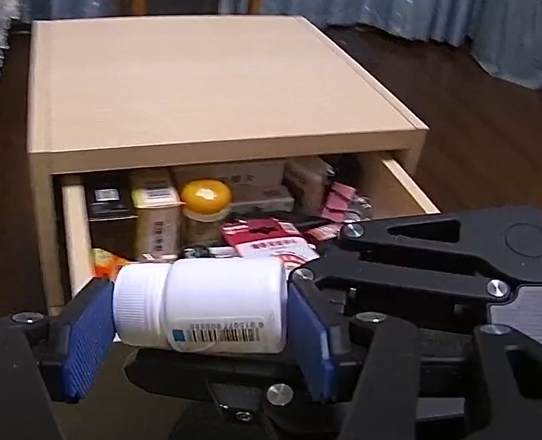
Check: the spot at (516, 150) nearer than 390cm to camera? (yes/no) Yes.
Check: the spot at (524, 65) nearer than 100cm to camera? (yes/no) No.
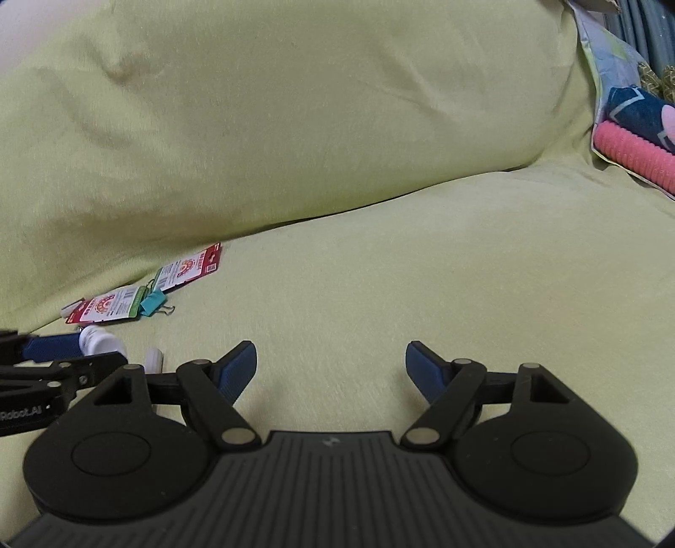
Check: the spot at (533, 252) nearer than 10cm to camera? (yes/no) No.
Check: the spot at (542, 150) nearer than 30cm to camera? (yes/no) No.
